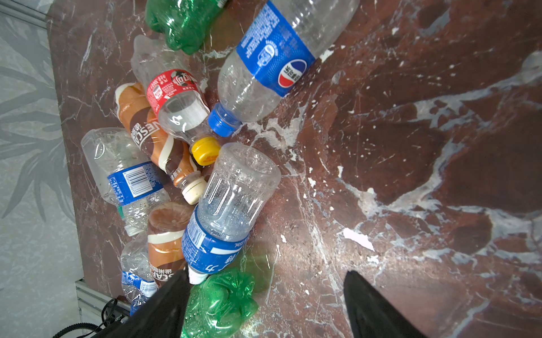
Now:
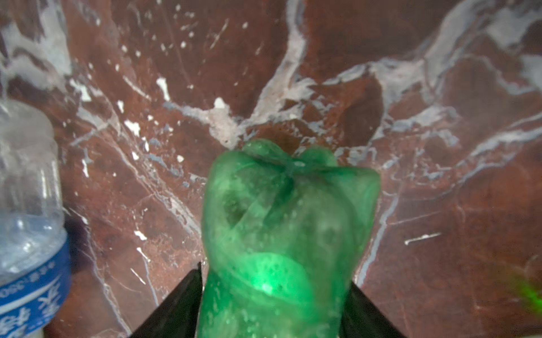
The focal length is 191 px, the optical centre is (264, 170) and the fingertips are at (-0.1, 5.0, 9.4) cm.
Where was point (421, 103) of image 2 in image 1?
[524, 247]
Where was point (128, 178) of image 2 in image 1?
[294, 205]
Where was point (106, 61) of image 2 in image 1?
[314, 148]
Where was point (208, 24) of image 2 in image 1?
[382, 152]
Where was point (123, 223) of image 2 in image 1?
[276, 227]
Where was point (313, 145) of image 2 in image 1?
[427, 238]
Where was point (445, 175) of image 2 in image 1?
[536, 305]
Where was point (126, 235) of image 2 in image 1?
[274, 234]
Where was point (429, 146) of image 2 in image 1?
[525, 277]
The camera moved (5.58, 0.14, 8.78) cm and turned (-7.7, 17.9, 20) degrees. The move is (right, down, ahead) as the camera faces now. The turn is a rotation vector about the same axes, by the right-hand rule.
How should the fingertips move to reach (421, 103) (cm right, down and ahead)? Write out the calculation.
In image 1: (524, 247)
Lens distortion: small, but non-square pixels can throw off triangulation
Estimated depth ≈ 8.3 cm
Right of the camera ≈ 6.8 cm
Down from the camera ≈ -2.7 cm
From the fingertips = (right, down, depth) - fingertips = (6.8, -2.7, 8.3) - (-0.1, 5.0, 9.4) = (6.9, -7.7, -1.1) cm
Is that point where the fingertips would close? no
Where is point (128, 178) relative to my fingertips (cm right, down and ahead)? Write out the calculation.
In image 1: (294, 205)
Lens distortion: small
Corrected for the turn = (294, 205) rotated by (7.7, -17.9, -20) degrees = (241, 177)
Disparity in x = 241 - 128 = 113 px
Pixels from centre = 241 - 264 = -23 px
Depth = (focal length · move right - pixels from centre · move ahead) / disparity = (191 · 5.58 - (-23) · 8.78) / 113 = (1065.78 - (-201.94)) / 113 = 1267.72 / 113 = 11.2 cm
Right of the camera = (x - centre x) · depth / focal length = (128 - 264) · 11.2 / 191 = -8.0 cm
Down from the camera = (y - centre y) · depth / focal length = (178 - 170) · 11.2 / 191 = 0.5 cm
From the fingertips = (right, down, depth) - fingertips = (-8.0, 0.5, 11.2) - (-0.1, 5.0, 9.4) = (-7.9, -4.5, 1.8) cm
Is that point where the fingertips would close? no
